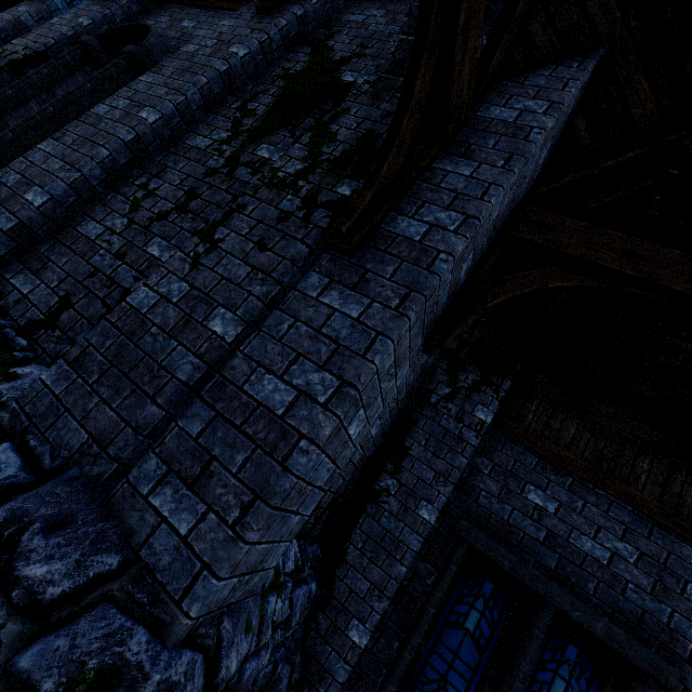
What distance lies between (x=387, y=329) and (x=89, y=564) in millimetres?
1904

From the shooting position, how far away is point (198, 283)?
252 cm

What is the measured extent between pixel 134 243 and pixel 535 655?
230 inches

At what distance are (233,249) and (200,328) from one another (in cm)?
70

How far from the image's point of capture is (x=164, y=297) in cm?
251

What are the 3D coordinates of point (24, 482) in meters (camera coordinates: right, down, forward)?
(-1.73, 0.73, 1.86)

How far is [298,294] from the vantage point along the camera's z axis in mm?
2334

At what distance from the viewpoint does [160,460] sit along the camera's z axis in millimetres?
1928

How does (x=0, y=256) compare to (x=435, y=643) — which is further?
(x=435, y=643)

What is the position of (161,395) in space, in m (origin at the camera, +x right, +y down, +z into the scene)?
(-1.13, 0.30, 2.12)

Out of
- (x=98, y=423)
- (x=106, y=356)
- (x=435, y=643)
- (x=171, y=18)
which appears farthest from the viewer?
(x=171, y=18)

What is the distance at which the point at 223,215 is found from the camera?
2848 mm

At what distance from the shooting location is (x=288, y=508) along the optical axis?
1.93 m

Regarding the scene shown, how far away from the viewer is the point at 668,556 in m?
3.94

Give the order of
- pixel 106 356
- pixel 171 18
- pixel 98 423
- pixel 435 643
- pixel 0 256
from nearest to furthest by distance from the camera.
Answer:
pixel 98 423
pixel 106 356
pixel 0 256
pixel 435 643
pixel 171 18

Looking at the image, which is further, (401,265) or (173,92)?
(173,92)

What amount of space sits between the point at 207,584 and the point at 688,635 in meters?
5.05

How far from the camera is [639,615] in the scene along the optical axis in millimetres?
3740

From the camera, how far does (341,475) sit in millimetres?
3850

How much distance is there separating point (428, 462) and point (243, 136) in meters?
4.52

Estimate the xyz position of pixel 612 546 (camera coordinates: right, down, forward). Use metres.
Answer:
(3.12, 2.35, 4.05)

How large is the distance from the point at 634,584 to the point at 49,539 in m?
5.43

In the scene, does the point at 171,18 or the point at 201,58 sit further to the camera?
the point at 171,18
